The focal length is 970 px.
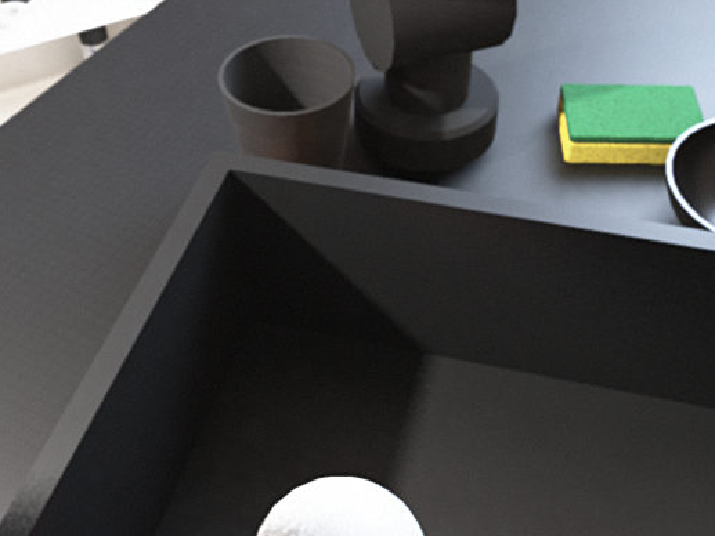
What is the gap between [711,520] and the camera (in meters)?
0.48

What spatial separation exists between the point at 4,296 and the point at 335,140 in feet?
0.74

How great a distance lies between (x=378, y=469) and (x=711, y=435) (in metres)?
0.18

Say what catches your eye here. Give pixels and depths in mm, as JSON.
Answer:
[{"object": "cup", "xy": [289, 87], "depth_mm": 653}, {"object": "sponge", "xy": [624, 122], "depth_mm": 670}]

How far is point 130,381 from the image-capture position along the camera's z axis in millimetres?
418

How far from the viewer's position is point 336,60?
0.63m

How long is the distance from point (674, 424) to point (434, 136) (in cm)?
24.8

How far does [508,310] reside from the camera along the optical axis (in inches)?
20.20

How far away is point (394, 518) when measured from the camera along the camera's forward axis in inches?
13.68

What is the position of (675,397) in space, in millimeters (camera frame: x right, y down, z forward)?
(176, 71, 527)

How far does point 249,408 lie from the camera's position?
0.53 meters

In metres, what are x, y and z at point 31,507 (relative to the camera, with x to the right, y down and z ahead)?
(-0.121, 0.089, 0.360)

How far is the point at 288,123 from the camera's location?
0.58 m

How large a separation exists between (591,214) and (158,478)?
246 mm

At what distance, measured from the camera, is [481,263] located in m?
0.49
